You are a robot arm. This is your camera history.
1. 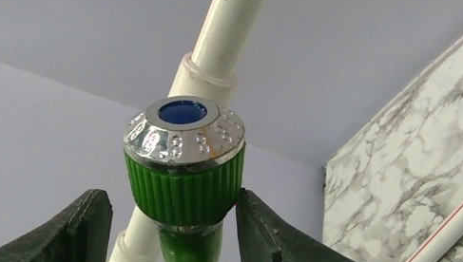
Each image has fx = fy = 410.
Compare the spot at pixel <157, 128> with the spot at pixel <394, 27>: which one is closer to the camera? the spot at pixel <157, 128>
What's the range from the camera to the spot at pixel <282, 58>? ~768mm
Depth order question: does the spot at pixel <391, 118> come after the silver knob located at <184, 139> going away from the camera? yes
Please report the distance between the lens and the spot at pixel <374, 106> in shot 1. ~831mm
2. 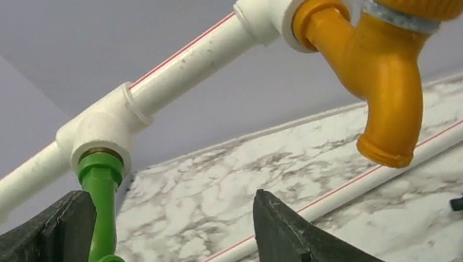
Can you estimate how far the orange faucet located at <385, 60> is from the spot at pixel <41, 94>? ~910mm
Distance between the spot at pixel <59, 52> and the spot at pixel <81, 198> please ~784mm
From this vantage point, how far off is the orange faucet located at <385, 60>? ~156mm
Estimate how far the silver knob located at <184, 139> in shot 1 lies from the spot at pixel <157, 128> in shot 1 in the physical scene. ~9mm
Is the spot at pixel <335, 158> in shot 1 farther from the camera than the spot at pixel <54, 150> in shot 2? yes
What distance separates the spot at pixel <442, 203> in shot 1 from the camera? ~578mm
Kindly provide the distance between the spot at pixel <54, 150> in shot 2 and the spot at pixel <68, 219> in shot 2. ~180mm
